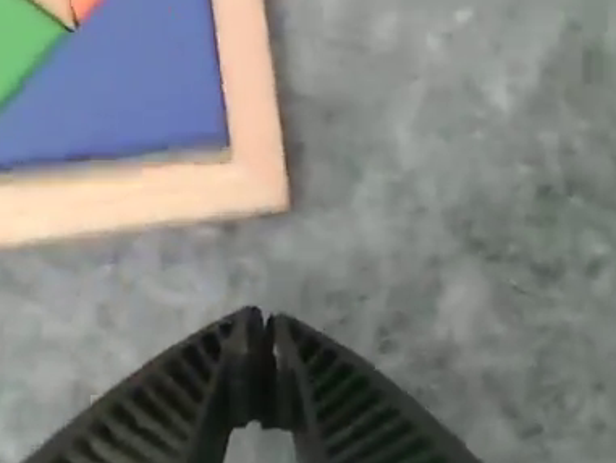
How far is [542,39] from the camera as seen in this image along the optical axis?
0.151 m

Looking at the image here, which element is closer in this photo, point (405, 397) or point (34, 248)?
point (405, 397)

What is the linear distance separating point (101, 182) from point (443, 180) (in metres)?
0.067

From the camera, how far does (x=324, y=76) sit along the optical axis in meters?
0.147

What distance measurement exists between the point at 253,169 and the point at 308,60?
2.8cm

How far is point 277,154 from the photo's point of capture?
137 millimetres

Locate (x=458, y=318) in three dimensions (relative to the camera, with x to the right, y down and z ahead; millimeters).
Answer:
(30, 17, 143)

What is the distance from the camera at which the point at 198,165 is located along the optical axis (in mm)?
136

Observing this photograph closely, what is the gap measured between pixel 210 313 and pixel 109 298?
0.064 ft

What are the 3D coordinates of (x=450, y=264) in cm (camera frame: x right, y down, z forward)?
(2.8, 0.7, 14.5)

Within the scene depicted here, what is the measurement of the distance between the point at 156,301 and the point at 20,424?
0.032 metres

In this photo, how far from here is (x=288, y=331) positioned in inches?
4.82

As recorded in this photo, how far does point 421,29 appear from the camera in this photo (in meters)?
0.149

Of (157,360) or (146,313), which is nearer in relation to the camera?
(157,360)

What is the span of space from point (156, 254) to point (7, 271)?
27 millimetres

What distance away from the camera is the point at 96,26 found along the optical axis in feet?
0.447

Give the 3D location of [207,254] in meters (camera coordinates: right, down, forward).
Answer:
(-0.019, 0.005, 0.141)

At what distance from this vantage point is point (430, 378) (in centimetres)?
14.2

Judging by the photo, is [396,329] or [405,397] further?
[396,329]

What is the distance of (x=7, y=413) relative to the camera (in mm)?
135
